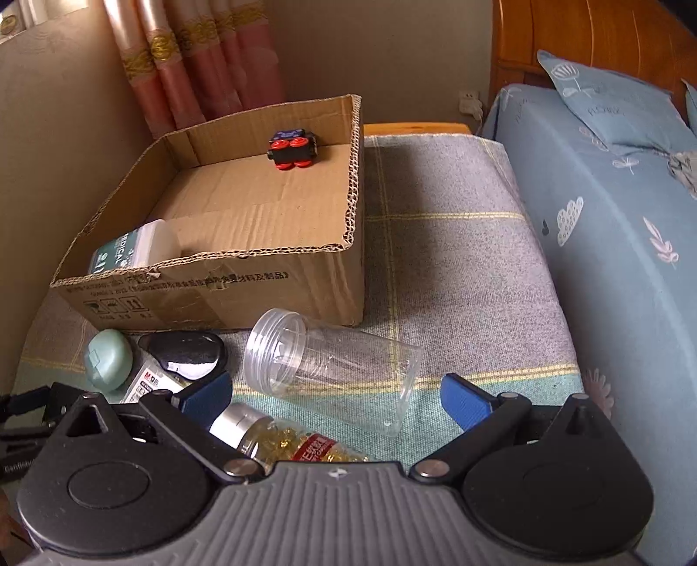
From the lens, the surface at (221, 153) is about 36.5 centimeters away.
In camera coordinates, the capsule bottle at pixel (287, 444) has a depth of 15.6 centimeters.
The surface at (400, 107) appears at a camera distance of 107.6 centimeters.
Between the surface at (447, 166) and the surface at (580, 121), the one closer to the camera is the surface at (447, 166).
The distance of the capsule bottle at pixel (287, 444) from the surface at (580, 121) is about 100.3 centimeters.
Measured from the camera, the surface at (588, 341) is 49.9 centimeters away.
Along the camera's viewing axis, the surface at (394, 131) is 38.1 centimeters out.
